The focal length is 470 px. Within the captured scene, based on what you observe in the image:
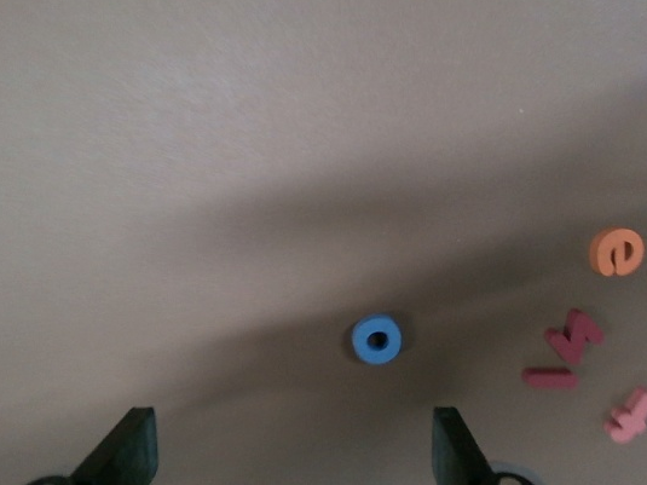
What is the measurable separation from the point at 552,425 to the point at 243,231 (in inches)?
8.02

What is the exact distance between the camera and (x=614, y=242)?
0.792ft

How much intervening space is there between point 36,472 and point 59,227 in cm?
13.2

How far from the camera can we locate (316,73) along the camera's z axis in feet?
0.725

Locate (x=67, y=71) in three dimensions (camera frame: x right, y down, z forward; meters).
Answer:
(-0.118, -0.078, 0.213)

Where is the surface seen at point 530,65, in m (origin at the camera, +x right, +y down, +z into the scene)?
(0.101, -0.087, 0.228)

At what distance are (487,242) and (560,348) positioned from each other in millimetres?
71

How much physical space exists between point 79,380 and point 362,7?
0.231 meters

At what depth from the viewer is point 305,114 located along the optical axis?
8.82 inches

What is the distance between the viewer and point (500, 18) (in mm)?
223

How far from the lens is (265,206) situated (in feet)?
0.757

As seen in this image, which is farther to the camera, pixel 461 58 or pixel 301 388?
pixel 301 388

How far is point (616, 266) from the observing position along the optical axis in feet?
0.802

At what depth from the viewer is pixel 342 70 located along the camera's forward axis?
222 millimetres

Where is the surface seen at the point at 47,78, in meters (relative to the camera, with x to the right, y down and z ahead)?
(-0.126, -0.075, 0.213)

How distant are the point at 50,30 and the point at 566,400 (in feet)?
1.061

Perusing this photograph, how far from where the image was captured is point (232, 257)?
0.234 metres

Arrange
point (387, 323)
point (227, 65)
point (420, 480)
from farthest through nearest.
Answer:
point (420, 480), point (387, 323), point (227, 65)

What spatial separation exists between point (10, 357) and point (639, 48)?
35.0cm

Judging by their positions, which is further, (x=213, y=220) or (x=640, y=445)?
(x=640, y=445)

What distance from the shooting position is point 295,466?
257mm

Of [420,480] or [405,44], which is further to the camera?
[420,480]

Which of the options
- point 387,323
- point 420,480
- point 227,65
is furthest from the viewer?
point 420,480
